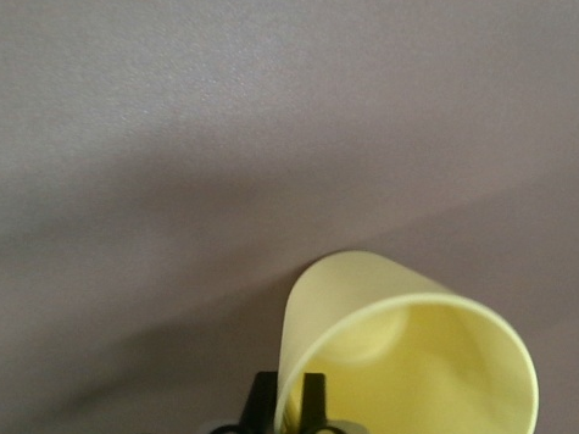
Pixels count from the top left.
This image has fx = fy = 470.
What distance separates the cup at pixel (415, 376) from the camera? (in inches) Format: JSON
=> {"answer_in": 7.6}
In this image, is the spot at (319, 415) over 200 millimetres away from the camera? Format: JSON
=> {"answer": false}
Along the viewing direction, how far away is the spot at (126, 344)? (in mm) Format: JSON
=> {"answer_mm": 199}
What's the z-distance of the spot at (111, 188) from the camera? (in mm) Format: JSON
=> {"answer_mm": 187}
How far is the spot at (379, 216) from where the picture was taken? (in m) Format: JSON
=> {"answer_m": 0.207}
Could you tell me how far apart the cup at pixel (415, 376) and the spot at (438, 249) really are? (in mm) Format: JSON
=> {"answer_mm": 58}
